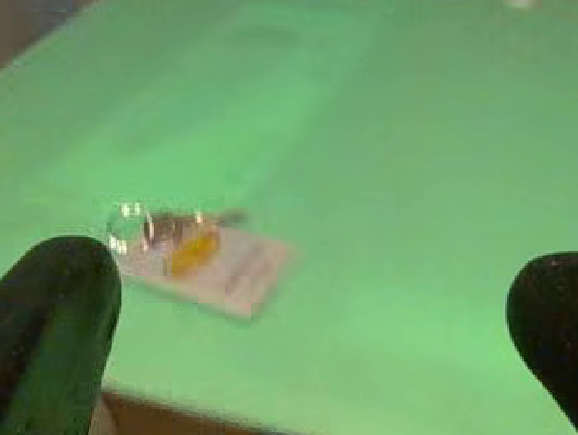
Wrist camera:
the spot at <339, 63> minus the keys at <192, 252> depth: 188 millimetres
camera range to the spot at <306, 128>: 454 millimetres
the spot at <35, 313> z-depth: 75 millimetres
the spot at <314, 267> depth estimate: 338 millimetres
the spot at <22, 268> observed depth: 88 millimetres
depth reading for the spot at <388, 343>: 298 millimetres
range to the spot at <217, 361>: 288 millimetres
